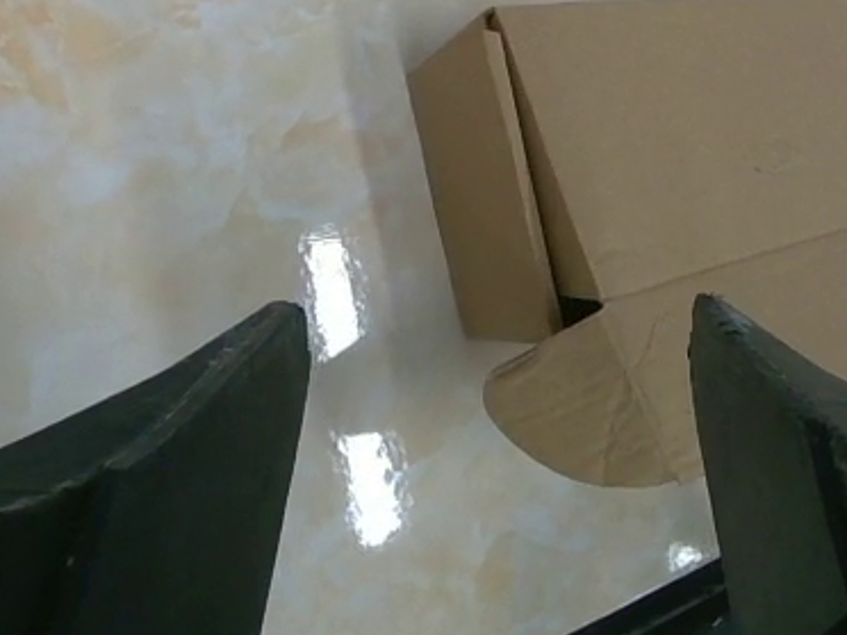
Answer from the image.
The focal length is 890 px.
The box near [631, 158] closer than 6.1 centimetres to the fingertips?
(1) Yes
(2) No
(2)

